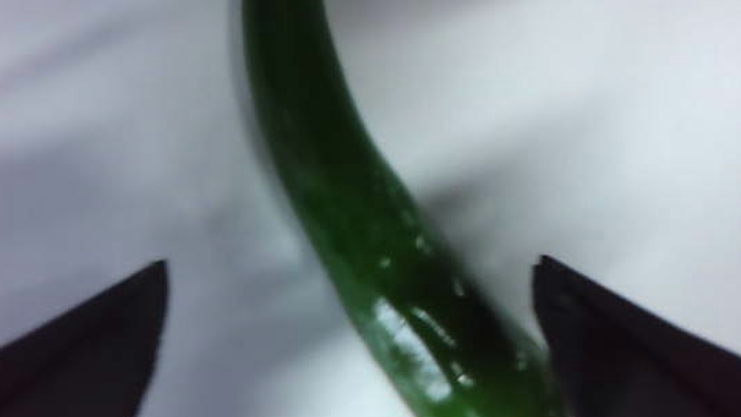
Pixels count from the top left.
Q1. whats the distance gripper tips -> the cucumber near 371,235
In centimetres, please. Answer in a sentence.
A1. The separation between the fingertips and the cucumber near 371,235 measures 1.2 cm.

